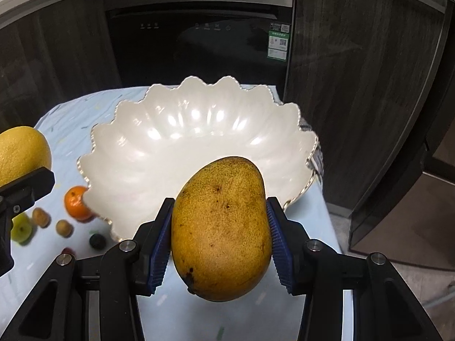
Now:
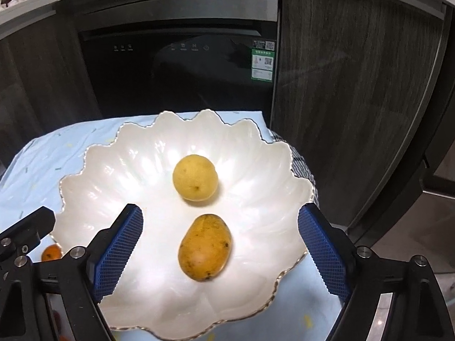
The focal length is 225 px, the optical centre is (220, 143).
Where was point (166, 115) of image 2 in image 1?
[191, 79]
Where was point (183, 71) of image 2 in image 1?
[205, 49]
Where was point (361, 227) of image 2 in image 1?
[364, 211]
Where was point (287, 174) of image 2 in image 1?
[296, 129]
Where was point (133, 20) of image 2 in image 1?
[161, 0]
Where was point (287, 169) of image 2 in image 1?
[296, 126]
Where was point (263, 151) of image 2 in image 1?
[275, 111]
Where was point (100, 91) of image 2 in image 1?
[123, 67]
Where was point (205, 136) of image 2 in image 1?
[225, 99]
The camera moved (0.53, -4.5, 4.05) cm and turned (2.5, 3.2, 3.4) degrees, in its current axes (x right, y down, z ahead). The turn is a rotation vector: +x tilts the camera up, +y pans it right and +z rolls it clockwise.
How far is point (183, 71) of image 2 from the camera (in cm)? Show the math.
In image 1: (205, 49)
Lens distortion: too large to triangulate
Depth by eye ≈ 49.5 cm
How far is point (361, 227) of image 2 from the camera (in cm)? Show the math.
In image 1: (364, 211)
Lens distortion: too large to triangulate
Depth by eye ≈ 56.0 cm
